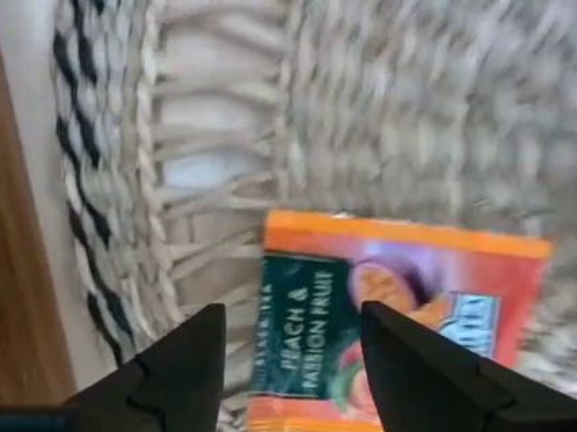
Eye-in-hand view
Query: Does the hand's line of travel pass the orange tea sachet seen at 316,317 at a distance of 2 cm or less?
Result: Yep.
